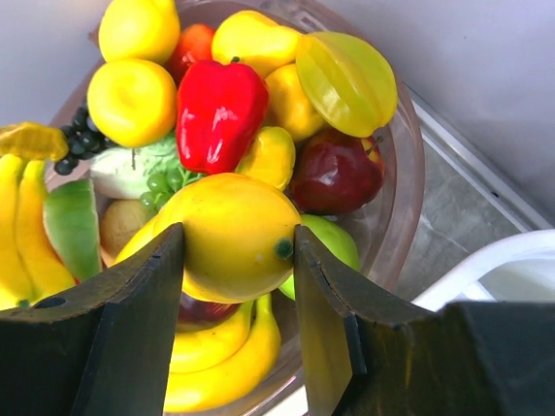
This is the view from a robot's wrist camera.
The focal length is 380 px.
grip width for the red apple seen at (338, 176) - 7.3cm.
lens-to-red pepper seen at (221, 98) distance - 28.4cm.
